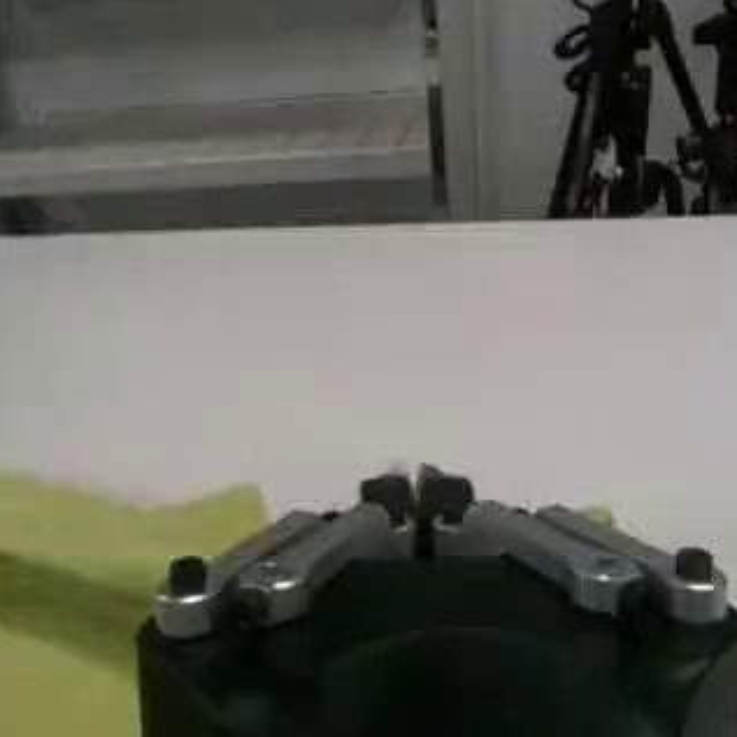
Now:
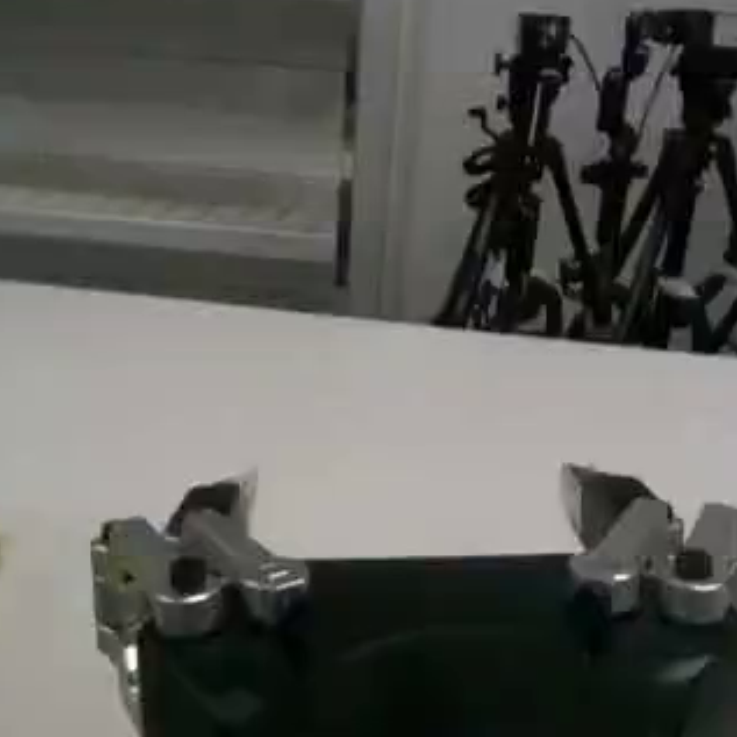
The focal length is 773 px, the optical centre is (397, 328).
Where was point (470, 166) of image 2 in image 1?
[562, 49]
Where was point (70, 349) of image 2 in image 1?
[168, 297]
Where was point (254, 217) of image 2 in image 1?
[340, 139]
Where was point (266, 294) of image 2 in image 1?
[362, 220]
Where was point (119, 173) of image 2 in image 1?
[197, 115]
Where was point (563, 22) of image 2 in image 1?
out of view
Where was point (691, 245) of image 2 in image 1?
out of view
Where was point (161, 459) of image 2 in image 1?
[278, 403]
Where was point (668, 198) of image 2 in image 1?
out of view
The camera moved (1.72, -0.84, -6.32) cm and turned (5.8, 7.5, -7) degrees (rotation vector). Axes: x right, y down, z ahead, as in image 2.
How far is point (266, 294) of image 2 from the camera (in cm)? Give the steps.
Same point in image 1: (362, 220)
Lens distortion: small
Corrected for the turn = (362, 220) rotated by (-5.8, -7.5, 7) degrees = (269, 288)
Disparity in y = 288 − 294 = -6 px, too small to triangulate
Depth by eye ≈ 152.0 cm
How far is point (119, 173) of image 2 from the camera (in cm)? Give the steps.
Same point in image 1: (197, 115)
Lens distortion: small
Corrected for the turn = (197, 115) rotated by (-5.8, -7.5, 7) degrees = (115, 161)
Disparity in y = 161 − 173 = -12 px
Pixels from centre = 161 − 328 = -167 px
Depth = (focal length × move down − pixels from centre × move ahead) ÷ disparity = (773 × (-0.84) − (-167) × (-6.32)) ÷ (-12) = (-649.32 − 1055.44) ÷ (-12) = -1704.76 ÷ (-12) = 142.1 cm
